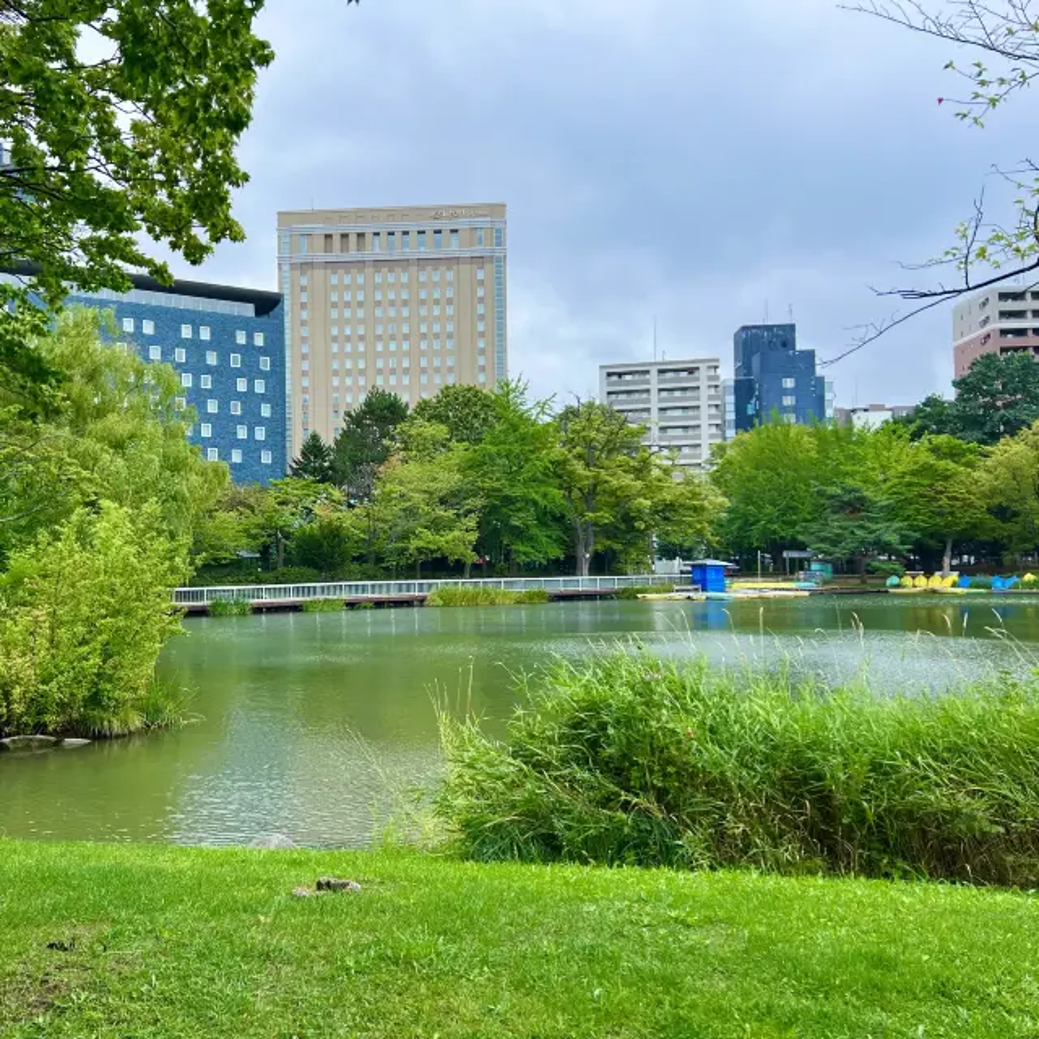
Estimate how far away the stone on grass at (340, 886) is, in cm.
464.8
